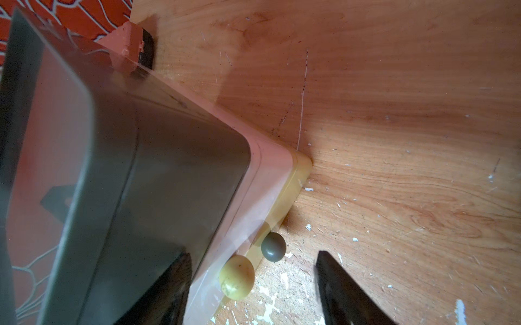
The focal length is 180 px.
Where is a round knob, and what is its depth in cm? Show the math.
Location: (273, 243)
Opposite edges: (263, 240), (284, 254)
Span in the image = √((284 − 263)² + (254 − 240)²) = 25 px
Actual span ≈ 2.7 cm
Depth = focal length × actual span / span in the image = 180 × 2.7 / 25 = 19.4 cm
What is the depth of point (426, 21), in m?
0.179
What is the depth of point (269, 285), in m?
0.246
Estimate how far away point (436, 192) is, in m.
0.168
